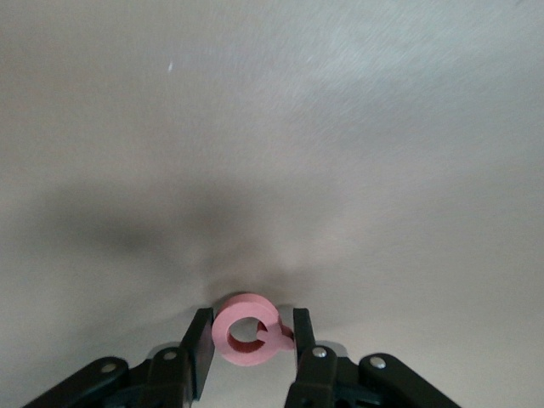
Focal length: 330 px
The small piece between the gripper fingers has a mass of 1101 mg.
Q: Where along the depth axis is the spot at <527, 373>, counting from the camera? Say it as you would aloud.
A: eighteen centimetres
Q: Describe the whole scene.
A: Two black gripper fingers reach in from the bottom of the view, with a small pink ring-shaped piece between them. The piece has a short tab on its right side, a bit like a letter Q. Behind it is a plain, smooth greyish surface with soft shadows and a faint sheen.
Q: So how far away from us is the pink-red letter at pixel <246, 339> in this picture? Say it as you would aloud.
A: seventeen centimetres
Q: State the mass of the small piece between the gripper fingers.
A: 1101 mg
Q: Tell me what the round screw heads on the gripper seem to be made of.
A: Metal
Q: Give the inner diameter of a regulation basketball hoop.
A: 18 inches (about 46 cm)
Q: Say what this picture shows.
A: It shows a small pink ring-like piece with a tab between two black gripper fingers, against a plain greyish surface.
